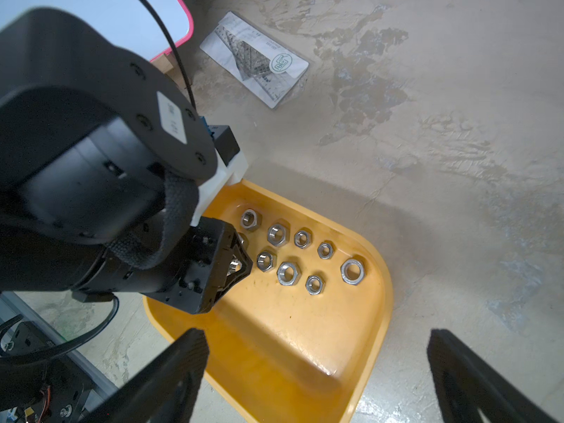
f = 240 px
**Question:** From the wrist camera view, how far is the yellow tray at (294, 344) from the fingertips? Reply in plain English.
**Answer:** From the fingertips, the distance to the yellow tray at (294, 344) comes to 7.4 inches.

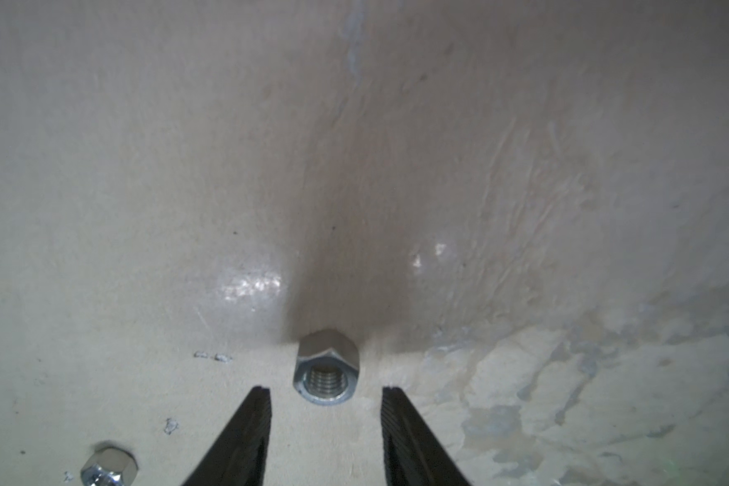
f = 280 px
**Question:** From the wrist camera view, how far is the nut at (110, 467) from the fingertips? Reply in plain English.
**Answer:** From the fingertips, the distance to the nut at (110, 467) comes to 5.2 inches.

